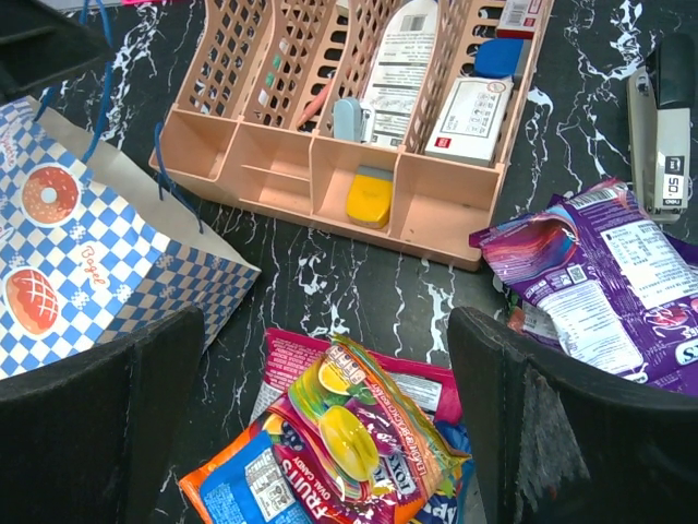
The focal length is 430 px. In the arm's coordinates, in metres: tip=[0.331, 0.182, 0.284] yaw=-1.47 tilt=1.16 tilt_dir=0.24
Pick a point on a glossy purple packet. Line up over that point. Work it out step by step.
Glossy purple packet: pixel (590, 261)
Where the gripper would land: (421, 355)
Gap right in the image ≈ 0.130 m
Gap up in the image ≈ 0.055 m
Image right, in the arm's axes = (cos(yaw), sin(yaw)) = (cos(-1.47), sin(-1.47)) = (0.101, -0.995)
Image up, in the arm's axes = (-sin(yaw), cos(yaw)) = (0.995, 0.101)
Move = gap right × image right + gap up × image up = 0.130 × (0.101, -0.995) + 0.055 × (0.995, 0.101) = (0.068, -0.124) m
New position = tip + move = (0.331, 0.182) + (0.068, -0.124) = (0.399, 0.058) m
Distance to move = √(0.068² + (-0.124)²) = 0.141 m
Lined up before moving (within 0.02 m)? 0.141 ≥ 0.02, so no
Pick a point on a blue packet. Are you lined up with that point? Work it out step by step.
Blue packet: pixel (248, 490)
Where the gripper would land: (421, 355)
Gap right in the image ≈ -0.108 m
Gap up in the image ≈ -0.095 m
Image right, in the arm's axes = (cos(yaw), sin(yaw)) = (cos(-1.47), sin(-1.47)) = (0.101, -0.995)
Image up, in the arm's axes = (-sin(yaw), cos(yaw)) = (0.995, 0.101)
Move = gap right × image right + gap up × image up = -0.108 × (0.101, -0.995) + (-0.095) × (0.995, 0.101) = (-0.105, 0.098) m
New position = tip + move = (0.331, 0.182) + (-0.105, 0.098) = (0.226, 0.280) m
Distance to move = √((-0.105)² + 0.098²) = 0.144 m
Lined up (within 0.02 m)? 0.144 ≥ 0.02, so no
